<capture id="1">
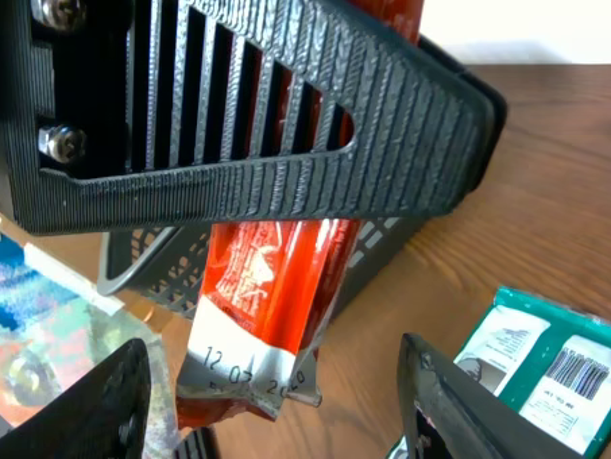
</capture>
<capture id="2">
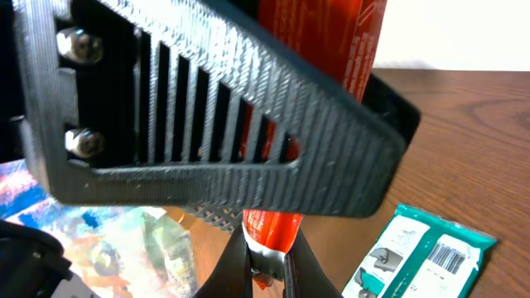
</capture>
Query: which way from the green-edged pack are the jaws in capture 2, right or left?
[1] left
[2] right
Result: 1
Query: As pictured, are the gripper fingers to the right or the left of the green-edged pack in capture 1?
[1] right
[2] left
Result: 2
